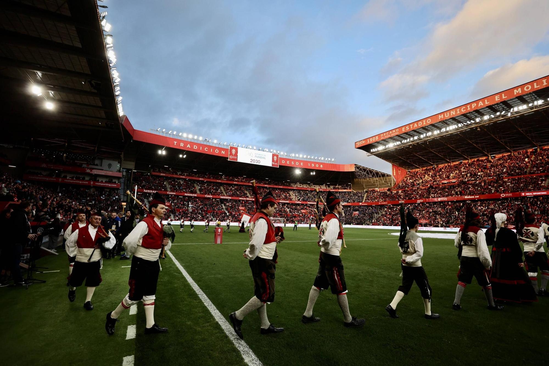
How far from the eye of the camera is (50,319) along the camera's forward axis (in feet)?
13.5

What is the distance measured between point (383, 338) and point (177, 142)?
36.8 m

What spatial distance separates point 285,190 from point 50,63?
1774 inches

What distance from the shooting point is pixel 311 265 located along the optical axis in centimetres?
911

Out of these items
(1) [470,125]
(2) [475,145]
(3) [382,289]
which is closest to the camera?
(3) [382,289]

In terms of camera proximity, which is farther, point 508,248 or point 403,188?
point 403,188

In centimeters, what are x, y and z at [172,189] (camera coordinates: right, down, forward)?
(-1798, 116, 4250)

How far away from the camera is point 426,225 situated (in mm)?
33938

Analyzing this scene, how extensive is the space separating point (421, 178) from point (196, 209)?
40754mm

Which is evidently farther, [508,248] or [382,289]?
[382,289]

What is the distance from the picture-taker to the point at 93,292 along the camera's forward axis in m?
5.02

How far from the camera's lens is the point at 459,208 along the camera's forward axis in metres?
34.9

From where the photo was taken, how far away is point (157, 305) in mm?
4789

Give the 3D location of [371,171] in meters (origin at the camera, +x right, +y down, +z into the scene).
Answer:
(21.78, -2.64, 54.09)

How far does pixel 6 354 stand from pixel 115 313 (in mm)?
1185

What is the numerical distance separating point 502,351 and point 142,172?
45.5 metres

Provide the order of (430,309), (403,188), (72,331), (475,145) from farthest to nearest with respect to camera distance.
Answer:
(403,188) > (475,145) > (430,309) > (72,331)

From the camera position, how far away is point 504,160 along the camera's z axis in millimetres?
35344

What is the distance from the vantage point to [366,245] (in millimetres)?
15648

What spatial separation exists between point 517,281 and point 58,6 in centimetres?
1736

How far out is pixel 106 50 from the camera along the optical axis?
12203 millimetres

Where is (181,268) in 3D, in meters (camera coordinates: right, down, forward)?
(-3.11, 2.86, 8.06)

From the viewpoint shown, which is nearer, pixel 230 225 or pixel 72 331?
pixel 72 331
